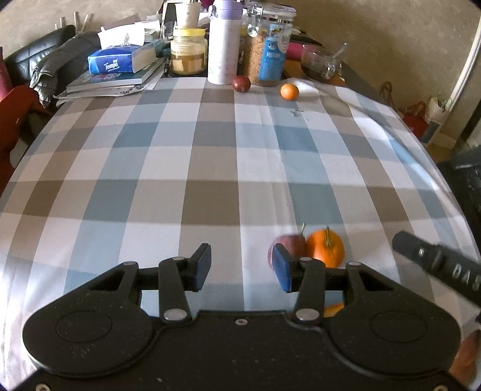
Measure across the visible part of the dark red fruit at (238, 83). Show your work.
Physical size ~ 3.8 cm
Edge pixels: (231, 83), (251, 83)
Size in pixels = 251 - 231 = 20 px
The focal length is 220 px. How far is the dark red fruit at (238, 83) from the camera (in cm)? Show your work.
Depth = focal length * physical size / size in pixels = 220 * 3.8 / 20 = 41.8 cm
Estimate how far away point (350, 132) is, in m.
0.377
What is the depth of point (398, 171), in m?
0.330
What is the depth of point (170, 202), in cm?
24.5
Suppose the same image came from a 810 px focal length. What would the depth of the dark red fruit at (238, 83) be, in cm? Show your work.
Depth = focal length * physical size / size in pixels = 810 * 3.8 / 20 = 153.9 cm
